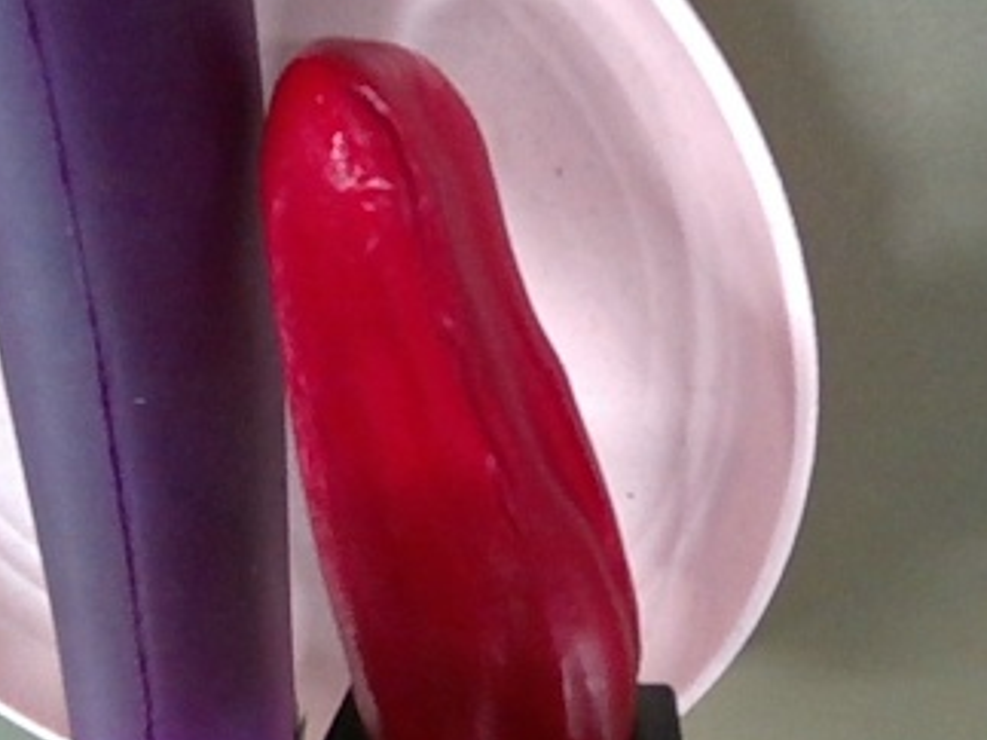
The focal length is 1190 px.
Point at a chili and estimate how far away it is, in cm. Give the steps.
Pixel: (450, 585)
Opposite edges: (322, 572), (619, 535)
Apparent span = √((619 − 322)² + (572 − 535)²) = 299 px
True span ≈ 3.2 cm
Depth = focal length × true span / apparent span = 1190 × 3.2 / 299 = 12.7 cm
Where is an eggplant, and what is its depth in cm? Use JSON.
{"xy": [90, 215], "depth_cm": 13.6}
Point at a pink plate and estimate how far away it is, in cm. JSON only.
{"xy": [609, 279], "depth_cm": 17.8}
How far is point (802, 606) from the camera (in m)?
0.206
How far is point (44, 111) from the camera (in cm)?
12.9
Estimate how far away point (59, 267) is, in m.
0.139
